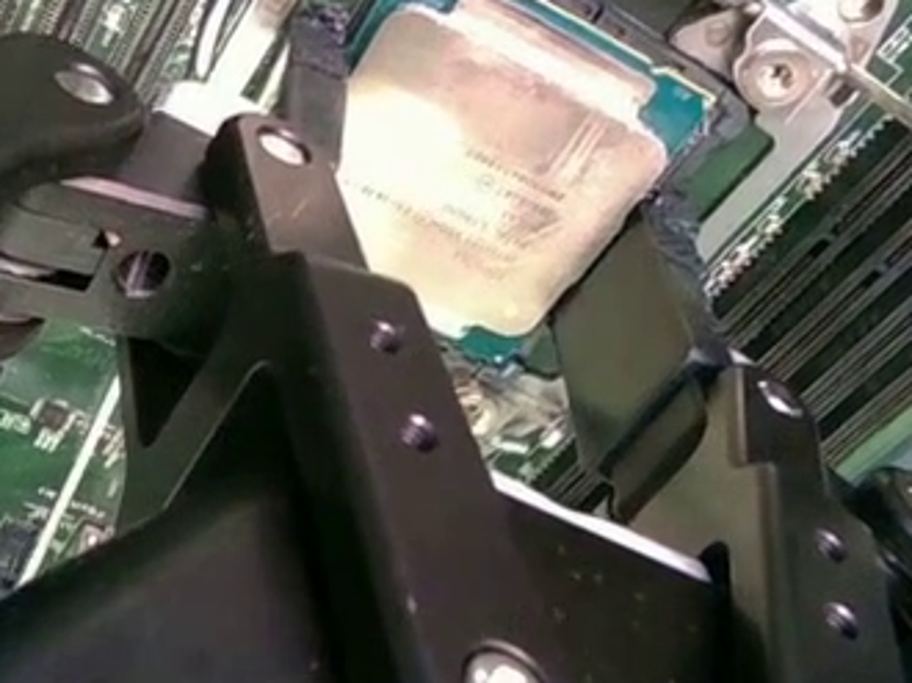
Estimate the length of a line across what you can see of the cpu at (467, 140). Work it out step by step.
Real size ≈ 4.2 cm
Endpoints: (351, 65), (613, 235)
Apparent size = √((613 − 351)² + (235 − 65)²) = 312 px
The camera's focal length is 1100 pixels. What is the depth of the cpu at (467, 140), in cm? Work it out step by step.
Distance = focal length × real size / apparent size = 1100 × 4.2 / 312 = 14.8 cm
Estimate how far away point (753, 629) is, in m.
0.08
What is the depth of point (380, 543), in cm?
6.7
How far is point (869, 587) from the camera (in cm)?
9.0
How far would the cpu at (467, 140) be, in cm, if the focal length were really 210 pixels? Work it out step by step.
Distance = focal length × real size / apparent size = 210 × 4.2 / 312 = 2.8 cm
